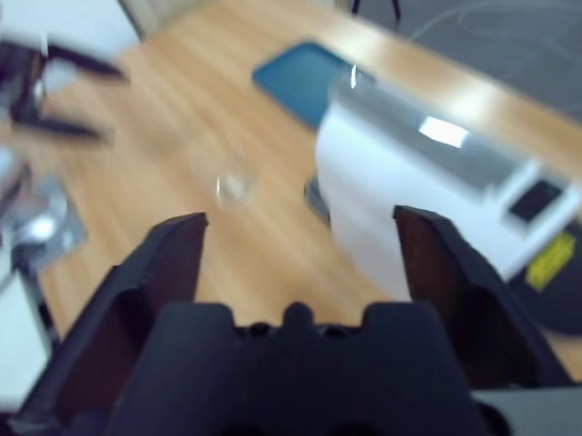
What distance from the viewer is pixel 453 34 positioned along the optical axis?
1.85m

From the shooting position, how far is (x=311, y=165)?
1.723 feet

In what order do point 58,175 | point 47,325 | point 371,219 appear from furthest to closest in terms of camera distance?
point 58,175 > point 47,325 > point 371,219

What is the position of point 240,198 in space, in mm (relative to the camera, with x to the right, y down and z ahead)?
(-82, -31, 511)

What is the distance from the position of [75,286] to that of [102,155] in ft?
0.87

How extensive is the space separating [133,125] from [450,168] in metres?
0.62

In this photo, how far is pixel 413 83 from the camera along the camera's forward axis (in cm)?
58.4

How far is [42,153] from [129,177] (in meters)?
0.23

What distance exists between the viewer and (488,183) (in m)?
0.21

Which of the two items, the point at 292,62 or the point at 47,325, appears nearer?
the point at 47,325

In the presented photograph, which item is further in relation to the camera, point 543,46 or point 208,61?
point 543,46

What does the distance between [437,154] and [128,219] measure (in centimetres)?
48.2

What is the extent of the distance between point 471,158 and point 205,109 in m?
0.54

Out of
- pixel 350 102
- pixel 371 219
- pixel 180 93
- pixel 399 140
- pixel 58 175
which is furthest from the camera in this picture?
pixel 180 93

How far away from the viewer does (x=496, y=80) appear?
5.289 feet

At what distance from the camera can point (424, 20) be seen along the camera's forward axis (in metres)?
1.96

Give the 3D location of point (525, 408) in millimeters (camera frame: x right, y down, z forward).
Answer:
(34, 28, 44)

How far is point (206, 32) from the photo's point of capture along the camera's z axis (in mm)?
783

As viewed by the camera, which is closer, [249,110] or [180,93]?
[249,110]

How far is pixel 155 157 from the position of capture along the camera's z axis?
58.9 cm

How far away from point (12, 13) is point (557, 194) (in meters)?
0.95

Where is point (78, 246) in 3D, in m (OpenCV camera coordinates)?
(-0.345, 0.047, 0.513)

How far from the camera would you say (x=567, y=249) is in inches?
8.97
